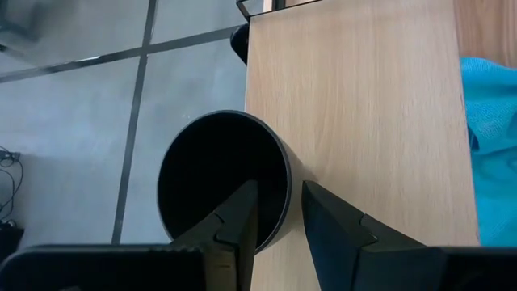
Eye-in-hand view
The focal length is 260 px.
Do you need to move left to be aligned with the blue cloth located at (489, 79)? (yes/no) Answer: No.
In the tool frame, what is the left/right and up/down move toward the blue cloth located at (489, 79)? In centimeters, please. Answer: Move the gripper 25.7 centimeters to the right and 2.7 centimeters up.
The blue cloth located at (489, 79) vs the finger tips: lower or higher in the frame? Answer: The blue cloth located at (489, 79) is higher in the frame.
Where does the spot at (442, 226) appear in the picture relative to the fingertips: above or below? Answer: In the picture, the spot at (442, 226) is below the fingertips.
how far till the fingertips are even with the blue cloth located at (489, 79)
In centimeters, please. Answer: It's 21.6 centimeters.
